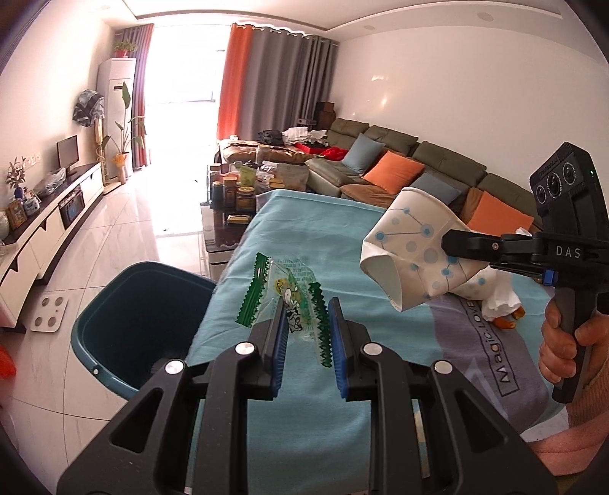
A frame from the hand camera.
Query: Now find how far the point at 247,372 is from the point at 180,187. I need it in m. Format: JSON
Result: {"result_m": 2.508}
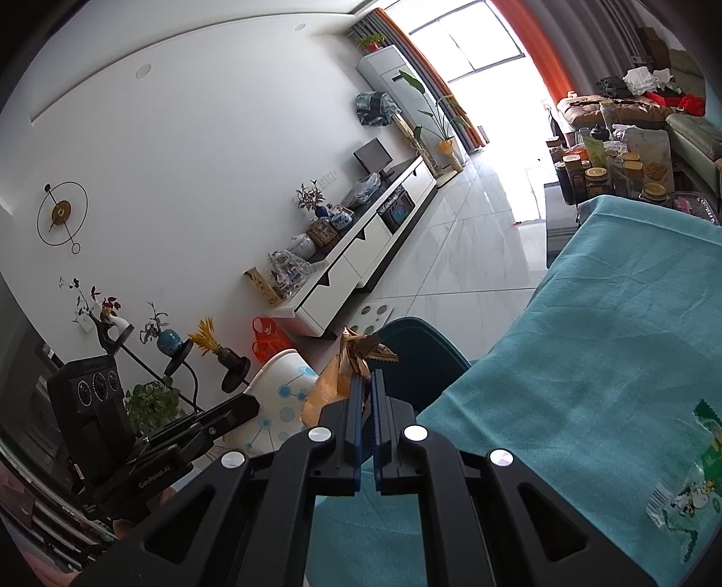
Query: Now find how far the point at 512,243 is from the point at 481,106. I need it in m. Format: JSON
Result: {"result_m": 2.291}
